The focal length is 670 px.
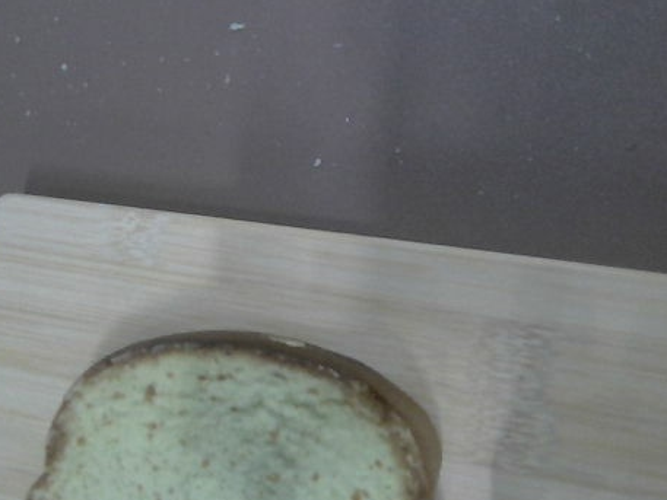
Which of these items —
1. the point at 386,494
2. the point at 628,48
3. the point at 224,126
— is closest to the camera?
the point at 386,494

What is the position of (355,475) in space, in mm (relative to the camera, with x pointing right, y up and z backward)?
(5, -54, -163)

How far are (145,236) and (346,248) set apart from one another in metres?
0.060

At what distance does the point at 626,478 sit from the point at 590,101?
0.100 m

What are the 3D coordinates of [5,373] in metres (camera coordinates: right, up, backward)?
(-0.100, -0.038, -0.204)

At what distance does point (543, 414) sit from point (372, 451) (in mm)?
46

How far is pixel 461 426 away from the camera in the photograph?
178 mm

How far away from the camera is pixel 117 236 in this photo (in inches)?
7.84

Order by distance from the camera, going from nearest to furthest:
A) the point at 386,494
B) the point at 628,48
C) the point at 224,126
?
the point at 386,494 → the point at 628,48 → the point at 224,126

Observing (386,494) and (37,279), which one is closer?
(386,494)

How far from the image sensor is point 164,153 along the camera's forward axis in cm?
21.4

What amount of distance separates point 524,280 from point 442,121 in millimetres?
53

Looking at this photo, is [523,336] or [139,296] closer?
[523,336]

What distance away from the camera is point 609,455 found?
171mm

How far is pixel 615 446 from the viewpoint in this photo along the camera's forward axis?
6.73 inches

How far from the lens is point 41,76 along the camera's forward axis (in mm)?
225

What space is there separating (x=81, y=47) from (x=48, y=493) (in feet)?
0.461

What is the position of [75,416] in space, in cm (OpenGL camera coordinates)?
(-6.8, -4.4, -17.7)

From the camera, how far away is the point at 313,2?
0.678ft

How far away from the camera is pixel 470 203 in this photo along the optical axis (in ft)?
0.637

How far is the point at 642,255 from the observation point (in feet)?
0.604

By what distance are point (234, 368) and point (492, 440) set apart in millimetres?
69

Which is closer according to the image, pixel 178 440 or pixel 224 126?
pixel 178 440
